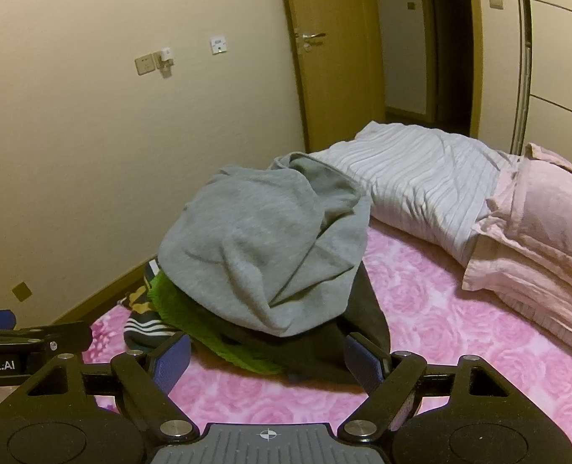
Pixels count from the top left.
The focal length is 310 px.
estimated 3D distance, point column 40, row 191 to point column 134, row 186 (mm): 452
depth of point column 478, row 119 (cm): 139.2
